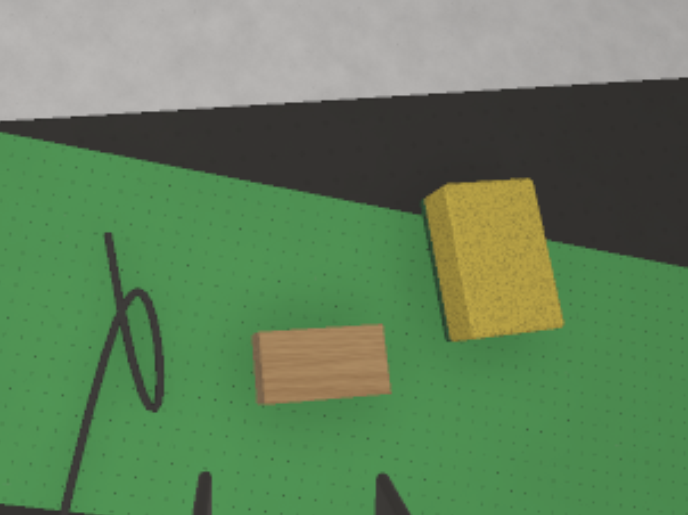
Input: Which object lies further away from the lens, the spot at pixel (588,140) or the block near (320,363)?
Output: The spot at pixel (588,140).
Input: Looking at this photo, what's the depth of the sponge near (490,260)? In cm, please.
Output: About 41.3 centimetres.
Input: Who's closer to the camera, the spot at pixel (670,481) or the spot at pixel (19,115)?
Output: The spot at pixel (670,481).
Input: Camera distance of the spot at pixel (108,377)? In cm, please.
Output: About 35.5 centimetres.
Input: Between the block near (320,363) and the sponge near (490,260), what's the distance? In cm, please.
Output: About 12.8 centimetres.
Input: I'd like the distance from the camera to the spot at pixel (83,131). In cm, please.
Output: About 38.1 centimetres.
